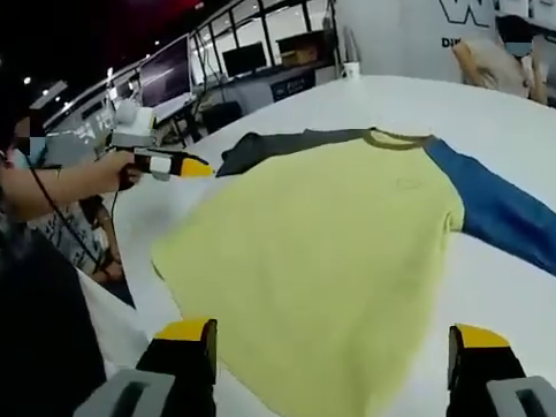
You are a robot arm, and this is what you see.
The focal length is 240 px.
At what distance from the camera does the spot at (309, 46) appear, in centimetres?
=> Maybe 228.1 cm.
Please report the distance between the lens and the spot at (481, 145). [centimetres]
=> Roughly 31.1 cm from the viewpoint.
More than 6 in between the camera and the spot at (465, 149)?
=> Yes.
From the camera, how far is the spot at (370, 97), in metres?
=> The depth is 0.668 m.
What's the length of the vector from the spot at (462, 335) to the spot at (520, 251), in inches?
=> I'd say 7.2 in.
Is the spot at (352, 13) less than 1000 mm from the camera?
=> No.
